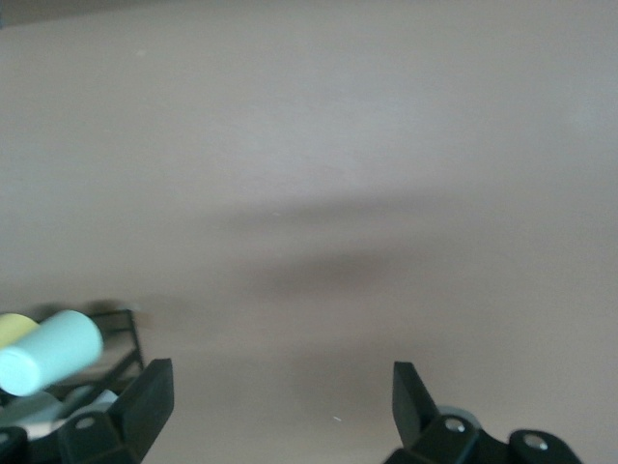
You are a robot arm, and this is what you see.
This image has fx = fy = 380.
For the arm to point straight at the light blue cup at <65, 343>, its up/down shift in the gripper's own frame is 0.102 metres down.
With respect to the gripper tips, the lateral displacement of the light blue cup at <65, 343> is 0.278 metres left.
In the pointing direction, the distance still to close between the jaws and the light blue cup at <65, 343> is 0.266 metres.
